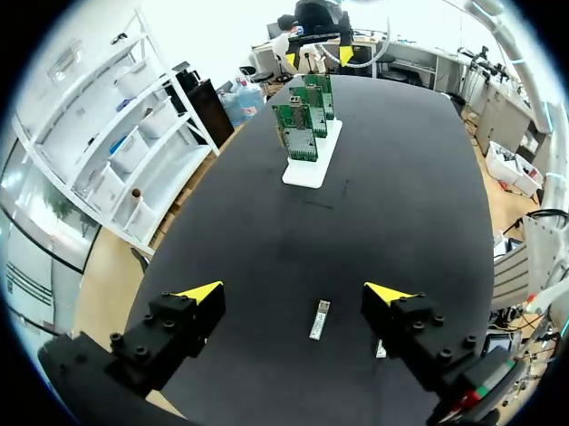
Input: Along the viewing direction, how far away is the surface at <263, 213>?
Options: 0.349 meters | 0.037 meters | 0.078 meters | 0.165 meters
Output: 0.349 meters
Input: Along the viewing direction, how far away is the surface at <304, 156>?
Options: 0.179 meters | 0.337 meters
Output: 0.337 meters
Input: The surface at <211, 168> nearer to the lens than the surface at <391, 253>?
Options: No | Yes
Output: No
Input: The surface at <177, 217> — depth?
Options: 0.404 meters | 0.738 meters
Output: 0.404 meters
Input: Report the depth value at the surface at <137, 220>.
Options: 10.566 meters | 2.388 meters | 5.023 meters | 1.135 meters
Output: 1.135 meters
